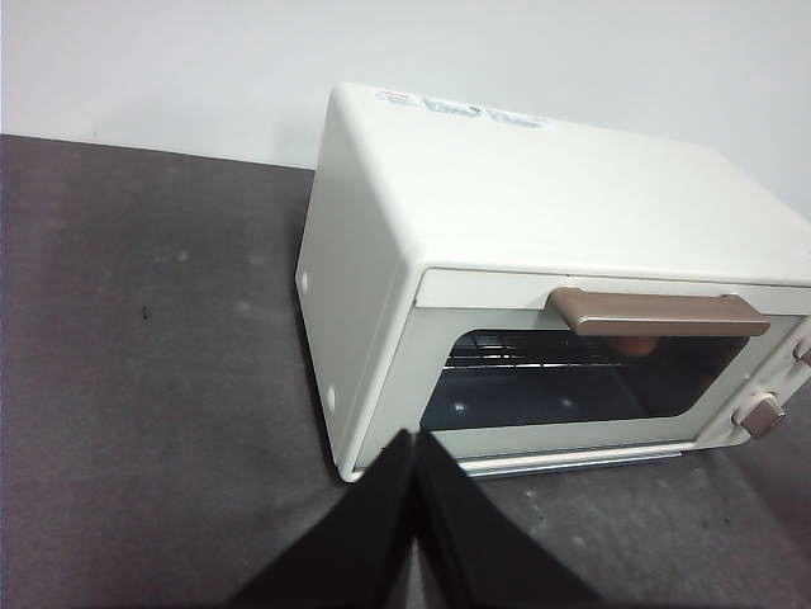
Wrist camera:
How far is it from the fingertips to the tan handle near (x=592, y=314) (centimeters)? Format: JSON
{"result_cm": 19}
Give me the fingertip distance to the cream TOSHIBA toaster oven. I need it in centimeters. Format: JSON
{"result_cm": 19}
